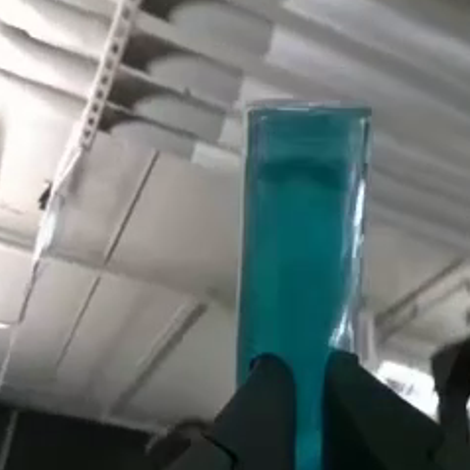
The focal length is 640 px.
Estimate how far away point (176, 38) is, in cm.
138.9
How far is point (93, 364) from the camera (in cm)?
438.0
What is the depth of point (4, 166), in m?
2.647
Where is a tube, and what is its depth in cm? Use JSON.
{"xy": [303, 248], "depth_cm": 10.1}
